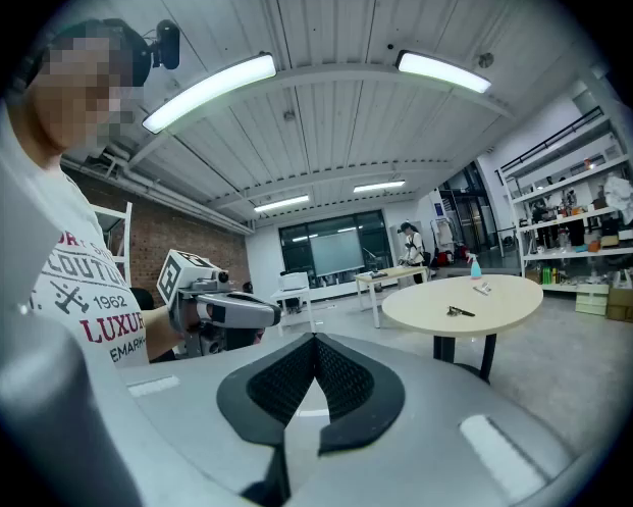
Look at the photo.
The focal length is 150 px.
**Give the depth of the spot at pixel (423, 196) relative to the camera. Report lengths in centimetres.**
406.5 centimetres

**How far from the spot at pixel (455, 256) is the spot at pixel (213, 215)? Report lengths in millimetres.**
6824 millimetres

